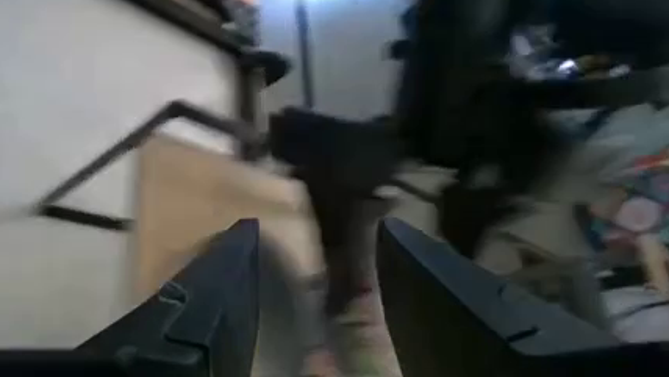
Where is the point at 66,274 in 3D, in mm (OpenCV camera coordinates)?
(-202, 65, 365)

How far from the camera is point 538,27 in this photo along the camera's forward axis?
25.4 cm

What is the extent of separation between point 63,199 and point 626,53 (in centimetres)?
38.0

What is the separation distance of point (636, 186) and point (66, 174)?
4.632 metres

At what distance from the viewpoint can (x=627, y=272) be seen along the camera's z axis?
8.701ft

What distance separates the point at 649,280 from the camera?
2.575 meters

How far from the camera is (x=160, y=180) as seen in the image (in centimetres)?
27.7

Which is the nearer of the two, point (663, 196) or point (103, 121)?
point (103, 121)

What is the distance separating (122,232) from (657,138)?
471.7 cm

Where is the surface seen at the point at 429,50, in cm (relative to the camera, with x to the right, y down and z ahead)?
(4.7, -6.9, 25.8)

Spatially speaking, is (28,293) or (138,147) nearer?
(138,147)

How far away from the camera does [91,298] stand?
1.230 feet

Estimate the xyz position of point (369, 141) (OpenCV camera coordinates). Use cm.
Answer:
(1.5, -2.1, 23.0)

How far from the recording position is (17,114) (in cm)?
37.3

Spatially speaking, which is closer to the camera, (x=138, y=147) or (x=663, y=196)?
(x=138, y=147)

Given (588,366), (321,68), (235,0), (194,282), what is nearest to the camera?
(588,366)

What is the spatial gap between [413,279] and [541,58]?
0.209 metres

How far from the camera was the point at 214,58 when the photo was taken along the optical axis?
1.897 ft

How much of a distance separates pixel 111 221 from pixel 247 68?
0.277 meters

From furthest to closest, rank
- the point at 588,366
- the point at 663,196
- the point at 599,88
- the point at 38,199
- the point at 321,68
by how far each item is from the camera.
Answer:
the point at 663,196
the point at 321,68
the point at 38,199
the point at 599,88
the point at 588,366

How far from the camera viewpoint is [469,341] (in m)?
0.071

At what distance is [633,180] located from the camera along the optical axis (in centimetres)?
426.7

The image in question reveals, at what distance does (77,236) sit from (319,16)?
94.02 inches
